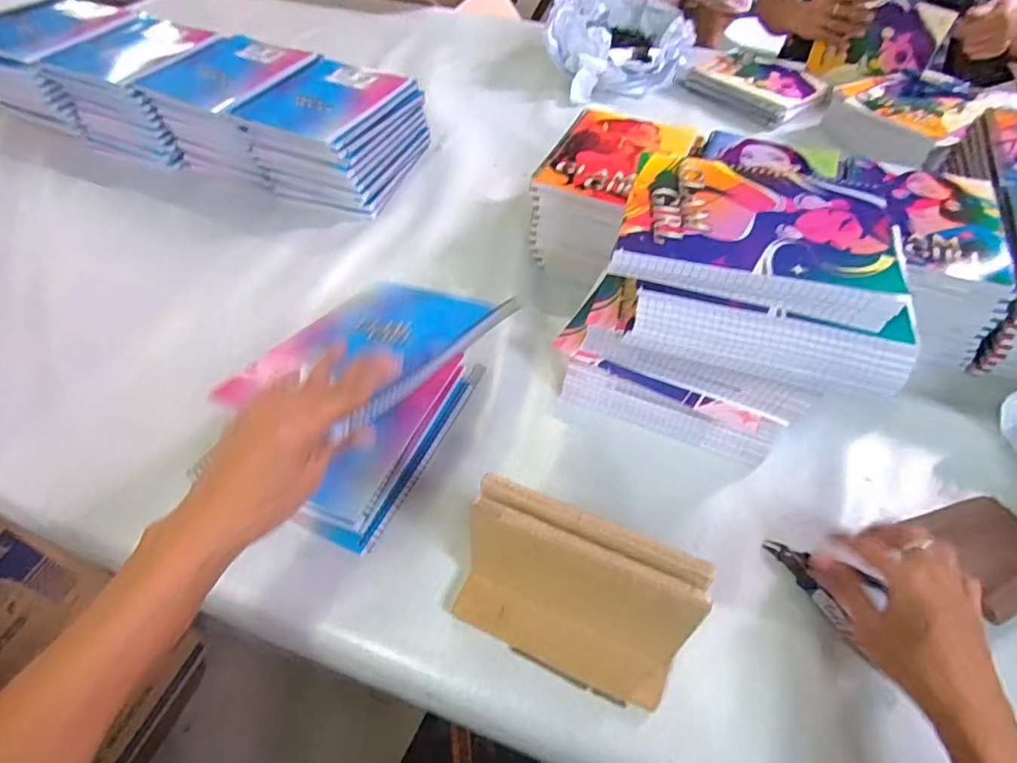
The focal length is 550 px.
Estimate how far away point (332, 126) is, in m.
0.714
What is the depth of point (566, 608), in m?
0.338
